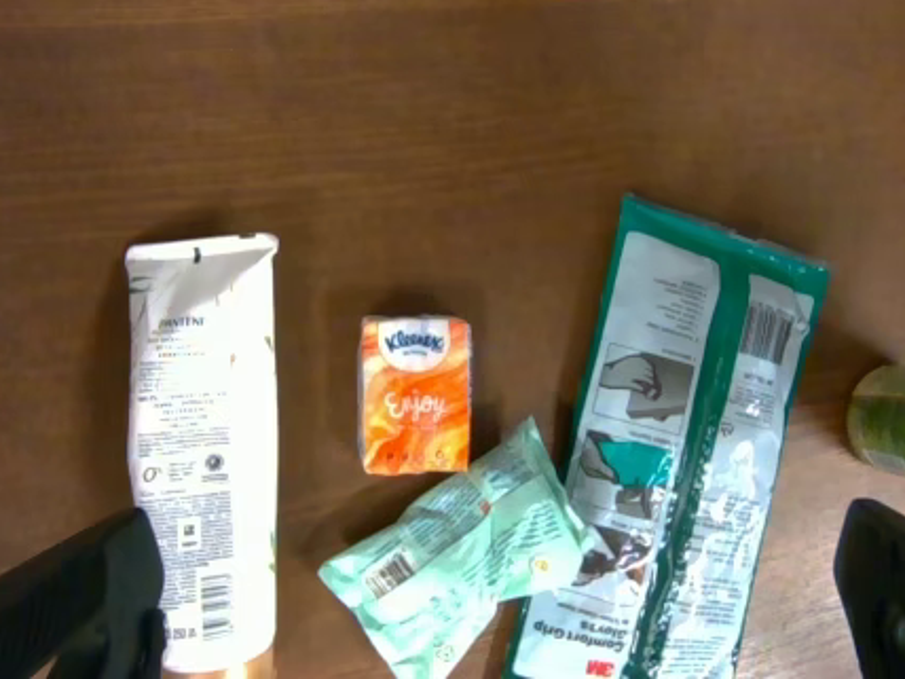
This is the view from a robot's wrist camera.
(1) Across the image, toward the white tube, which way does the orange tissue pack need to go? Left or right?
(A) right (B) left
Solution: B
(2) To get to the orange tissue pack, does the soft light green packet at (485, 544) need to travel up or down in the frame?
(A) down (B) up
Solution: B
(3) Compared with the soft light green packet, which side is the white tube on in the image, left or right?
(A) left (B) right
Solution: A
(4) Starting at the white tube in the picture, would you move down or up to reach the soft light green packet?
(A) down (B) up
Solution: A
